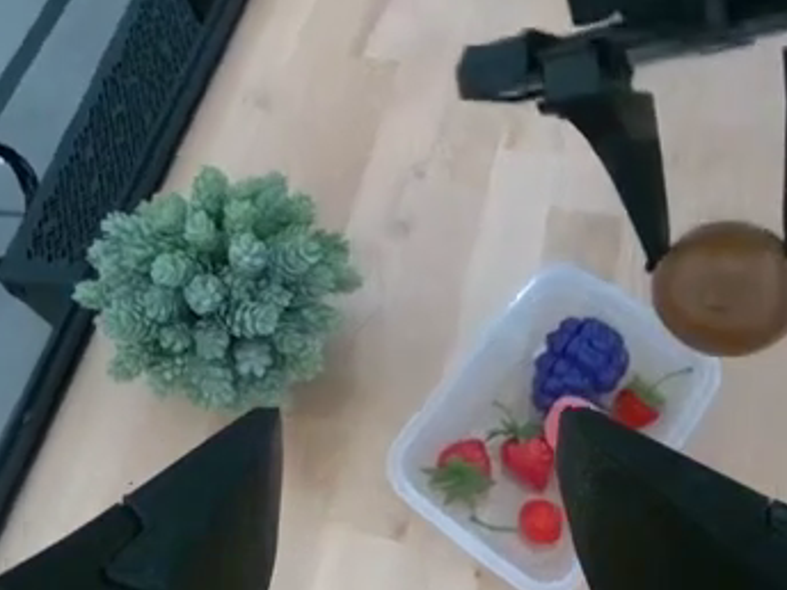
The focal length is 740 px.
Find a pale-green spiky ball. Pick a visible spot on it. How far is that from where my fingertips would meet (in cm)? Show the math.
Where the fingertips would meet: at (426, 447), depth ≈ 11.0 cm
Pale-green spiky ball: at (223, 273), depth ≈ 40.1 cm
Ahead = object depth - fingertip depth = 40.1 - 11.0 = 29.1 cm
Right of the fingertips ≈ -8.3 cm
Down from the fingertips ≈ -4.3 cm
Distance = √(ahead² + right² + down²) = √(29.1² + (-8.3)² + (-4.3)²) = 30.6 cm
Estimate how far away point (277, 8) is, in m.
0.67
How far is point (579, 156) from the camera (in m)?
0.55
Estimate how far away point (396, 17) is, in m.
0.64
